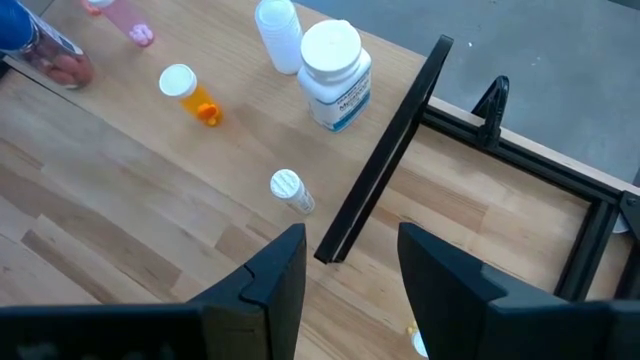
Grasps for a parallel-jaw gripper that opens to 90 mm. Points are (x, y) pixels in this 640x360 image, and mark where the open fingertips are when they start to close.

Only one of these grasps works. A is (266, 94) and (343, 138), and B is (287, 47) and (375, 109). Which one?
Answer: B

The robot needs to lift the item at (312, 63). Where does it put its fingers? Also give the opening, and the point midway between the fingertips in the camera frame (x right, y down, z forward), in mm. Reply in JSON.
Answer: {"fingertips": [[283, 80], [385, 65]], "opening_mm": 75, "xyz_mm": [6, -79, 235]}

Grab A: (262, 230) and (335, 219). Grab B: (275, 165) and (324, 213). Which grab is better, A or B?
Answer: B

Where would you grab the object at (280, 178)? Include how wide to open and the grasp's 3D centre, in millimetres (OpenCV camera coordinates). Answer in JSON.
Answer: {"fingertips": [[273, 213], [315, 175]], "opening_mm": 40, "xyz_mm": [-22, 9, 229]}

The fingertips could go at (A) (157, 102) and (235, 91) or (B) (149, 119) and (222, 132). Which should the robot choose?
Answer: A

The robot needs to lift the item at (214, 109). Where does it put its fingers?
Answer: [[174, 119], [217, 80]]

